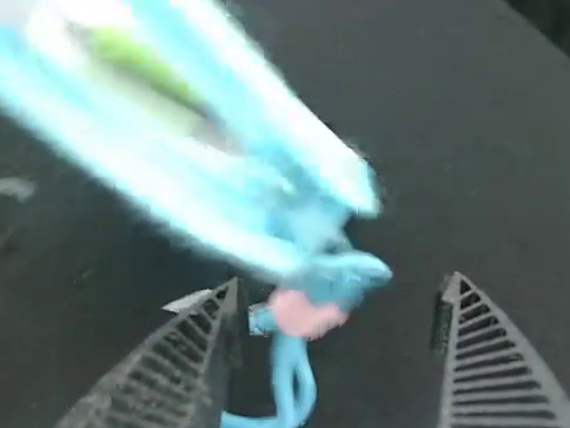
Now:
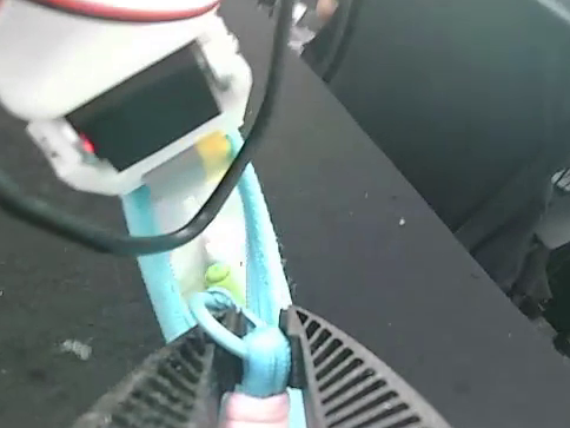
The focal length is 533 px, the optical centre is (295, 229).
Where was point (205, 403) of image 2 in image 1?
on the gripper
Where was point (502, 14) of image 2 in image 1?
out of view
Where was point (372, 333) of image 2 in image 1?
[395, 145]
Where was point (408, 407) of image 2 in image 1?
on the gripper
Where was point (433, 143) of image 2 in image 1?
out of view
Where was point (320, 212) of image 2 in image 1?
[309, 8]
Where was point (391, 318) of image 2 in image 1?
[417, 125]
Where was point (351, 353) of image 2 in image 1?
on the gripper
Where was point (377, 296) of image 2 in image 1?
[396, 101]
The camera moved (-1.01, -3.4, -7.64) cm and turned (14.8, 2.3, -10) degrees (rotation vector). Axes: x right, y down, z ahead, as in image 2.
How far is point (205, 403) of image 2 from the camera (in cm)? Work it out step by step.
Match in image 1: it moves with the camera, so can't triangulate
Depth ≈ 9.8 cm
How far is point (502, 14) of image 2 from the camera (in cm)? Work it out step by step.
Match in image 1: out of view, so can't triangulate
Depth ≈ 58.0 cm
